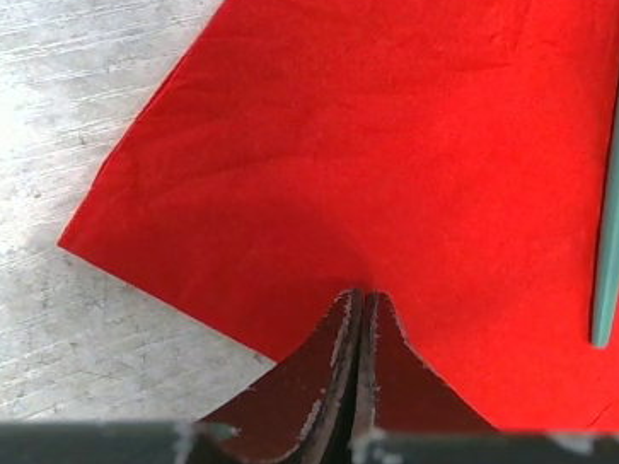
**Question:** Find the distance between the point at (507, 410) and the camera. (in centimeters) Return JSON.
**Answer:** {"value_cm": 18.3}

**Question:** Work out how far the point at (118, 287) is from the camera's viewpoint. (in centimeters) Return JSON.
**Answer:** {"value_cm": 13.9}

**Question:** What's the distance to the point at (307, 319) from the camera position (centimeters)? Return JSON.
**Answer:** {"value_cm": 15.4}

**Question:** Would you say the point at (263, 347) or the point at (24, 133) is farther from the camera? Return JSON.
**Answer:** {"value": "point at (263, 347)"}

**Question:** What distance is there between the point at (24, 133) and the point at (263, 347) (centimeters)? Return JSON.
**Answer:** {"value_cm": 6.5}

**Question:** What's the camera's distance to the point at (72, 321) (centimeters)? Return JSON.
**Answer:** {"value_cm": 13.7}

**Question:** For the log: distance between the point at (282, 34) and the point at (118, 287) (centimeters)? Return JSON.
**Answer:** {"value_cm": 6.0}

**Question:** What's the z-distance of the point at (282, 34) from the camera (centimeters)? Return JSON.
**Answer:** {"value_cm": 13.5}

